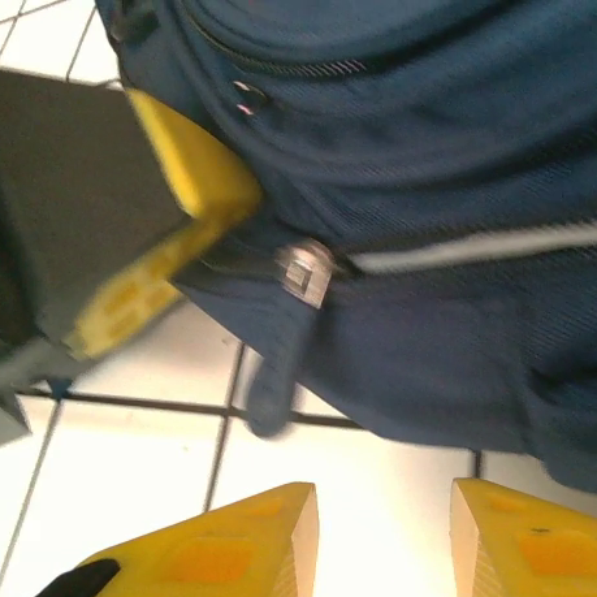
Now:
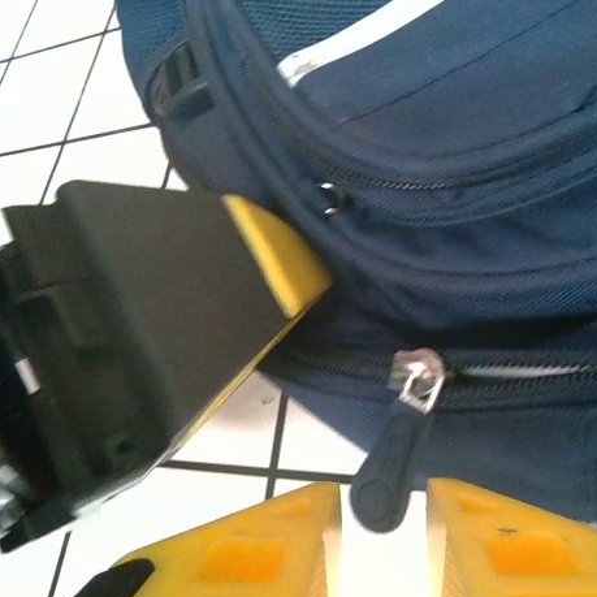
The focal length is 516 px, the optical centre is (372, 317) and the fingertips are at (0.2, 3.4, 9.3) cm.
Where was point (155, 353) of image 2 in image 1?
[25, 237]
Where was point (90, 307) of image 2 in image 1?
out of view
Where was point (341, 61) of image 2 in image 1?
out of view
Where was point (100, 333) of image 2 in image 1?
out of view
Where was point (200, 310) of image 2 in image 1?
[81, 198]
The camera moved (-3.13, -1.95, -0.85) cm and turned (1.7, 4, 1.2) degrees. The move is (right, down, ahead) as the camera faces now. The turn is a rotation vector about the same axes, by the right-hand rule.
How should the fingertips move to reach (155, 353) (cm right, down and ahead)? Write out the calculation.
In image 1: (25, 237)
Lens distortion: small
With the camera's turn undone = (25, 237) rotated by (-1.7, -4, -1.2) degrees = (-30, 257)
Shift in x = -30 - 155 = -185 px
Pixels from centre = -30 - 372 = -402 px
Depth = (focal length * move right - pixels from centre * move ahead) / shift = (516 * (-3.13) - (-402) * (-0.85)) / (-185) = (-1615.08 - 341.7) / (-185) = -1956.78 / (-185) = 10.6 cm
Right of the camera = (x - centre x) * depth / focal length = (155 - 372) * 10.6 / 516 = -4.5 cm
Down from the camera = (y - centre y) * depth / focal length = (353 - 317) * 10.6 / 516 = 0.7 cm
Offset = (right, down, depth) - fingertips = (-4.5, 0.7, 10.6) - (0.2, 3.4, 9.3) = (-4.7, -2.7, 1.3) cm
Between the fingers? no
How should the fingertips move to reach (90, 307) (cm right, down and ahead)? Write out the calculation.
In image 1: out of view, so can't triangulate
Estimated depth: about 10.5 cm
Right of the camera = (x - centre x) * depth / focal length = (90 - 372) * 10.5 / 516 = -5.7 cm
Down from the camera = (y - centre y) * depth / focal length = (307 - 317) * 10.5 / 516 = -0.2 cm
Offset = (right, down, depth) - fingertips = (-5.7, -0.2, 10.5) - (0.2, 3.4, 9.3) = (-5.9, -3.6, 1.2) cm
Between the fingers? no
